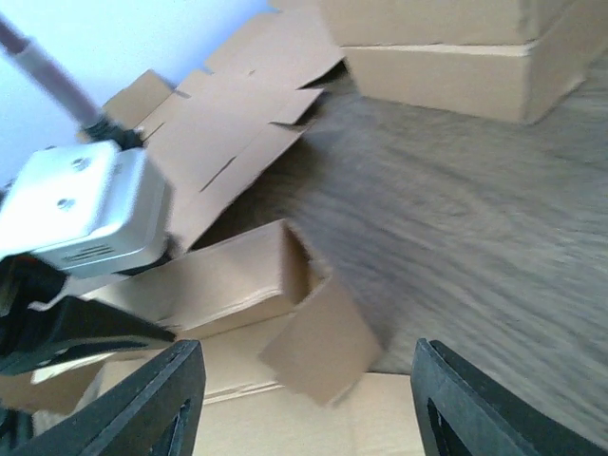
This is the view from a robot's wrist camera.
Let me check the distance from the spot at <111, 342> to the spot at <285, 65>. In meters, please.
0.459 m

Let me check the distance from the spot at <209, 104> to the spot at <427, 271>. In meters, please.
0.470 m

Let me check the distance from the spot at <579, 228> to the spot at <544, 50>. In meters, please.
0.123 m

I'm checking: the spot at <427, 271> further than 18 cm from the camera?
yes

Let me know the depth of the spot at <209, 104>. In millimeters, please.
589 mm

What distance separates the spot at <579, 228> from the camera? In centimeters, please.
21.9 cm

